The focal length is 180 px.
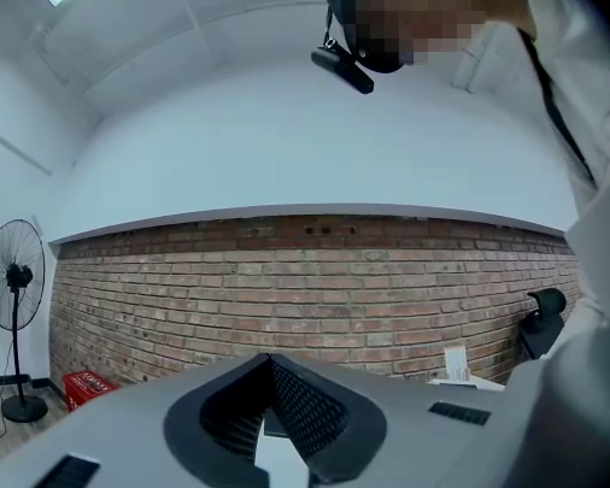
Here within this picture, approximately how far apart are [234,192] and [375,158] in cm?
67.5

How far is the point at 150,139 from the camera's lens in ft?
3.220

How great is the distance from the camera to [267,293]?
76.4cm

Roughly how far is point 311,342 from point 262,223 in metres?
0.599

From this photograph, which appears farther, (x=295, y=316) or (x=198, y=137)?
(x=198, y=137)

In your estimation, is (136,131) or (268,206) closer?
(268,206)

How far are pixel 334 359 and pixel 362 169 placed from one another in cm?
83.3

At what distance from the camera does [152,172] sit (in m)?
0.855

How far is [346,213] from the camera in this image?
827 millimetres

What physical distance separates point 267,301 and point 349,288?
0.362m

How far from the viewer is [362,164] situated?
32.03 inches

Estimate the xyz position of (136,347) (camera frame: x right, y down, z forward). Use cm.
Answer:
(-92.6, 56.9, 65.2)

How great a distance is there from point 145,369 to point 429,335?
145.9 centimetres

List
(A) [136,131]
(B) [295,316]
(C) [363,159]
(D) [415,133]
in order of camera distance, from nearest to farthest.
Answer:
1. (B) [295,316]
2. (C) [363,159]
3. (D) [415,133]
4. (A) [136,131]

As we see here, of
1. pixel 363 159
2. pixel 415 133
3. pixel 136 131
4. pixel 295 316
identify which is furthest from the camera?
pixel 136 131

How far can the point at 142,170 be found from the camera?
2.860 feet

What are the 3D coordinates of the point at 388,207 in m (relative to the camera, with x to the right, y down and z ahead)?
(0.362, -0.159, 0.768)

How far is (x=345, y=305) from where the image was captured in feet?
2.451

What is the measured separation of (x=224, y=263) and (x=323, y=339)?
0.572 metres

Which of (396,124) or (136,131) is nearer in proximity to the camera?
(396,124)

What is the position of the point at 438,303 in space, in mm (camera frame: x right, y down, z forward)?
(634, 259, 749)

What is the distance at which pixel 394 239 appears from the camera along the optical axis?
0.853 metres

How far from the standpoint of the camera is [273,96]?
102.8 cm
